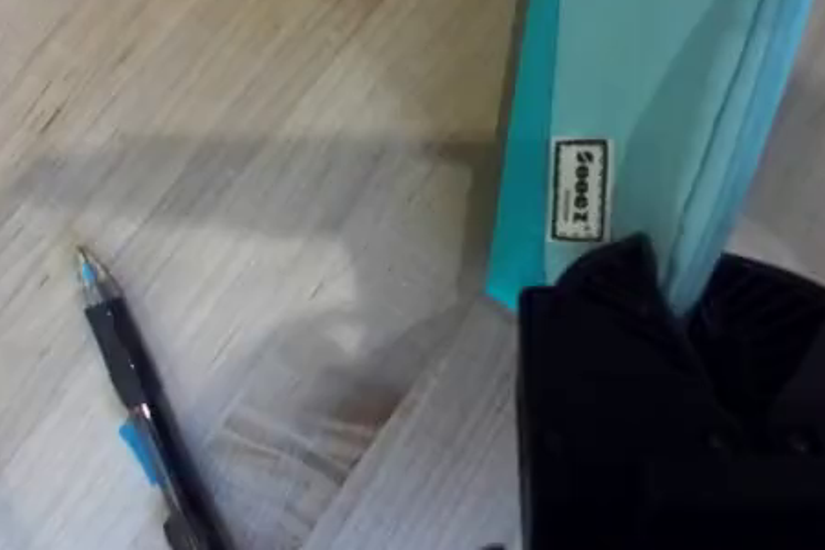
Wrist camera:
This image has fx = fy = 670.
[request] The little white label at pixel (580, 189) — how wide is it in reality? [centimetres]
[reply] 1.8 centimeters
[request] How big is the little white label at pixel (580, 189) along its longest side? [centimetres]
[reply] 3.1 centimeters
